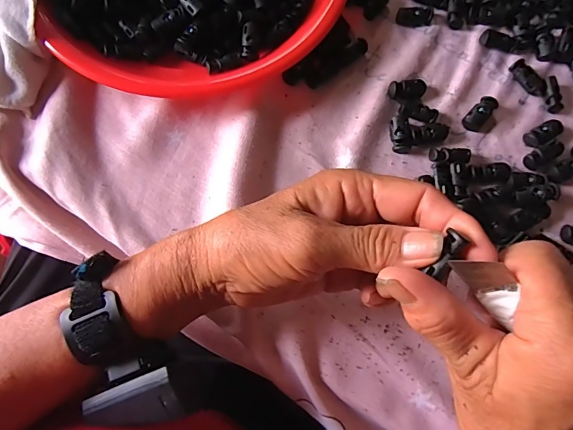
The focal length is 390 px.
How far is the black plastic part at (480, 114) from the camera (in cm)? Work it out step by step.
Edge pixels: (495, 98), (467, 130)
Physical size ≈ 3.3 cm
Size in pixels = sqrt((495 - 467)^2 + (130 - 98)^2) = 43 px
Distance = focal length * physical size / size in pixels = 390 * 3.3 / 43 = 29.9 cm
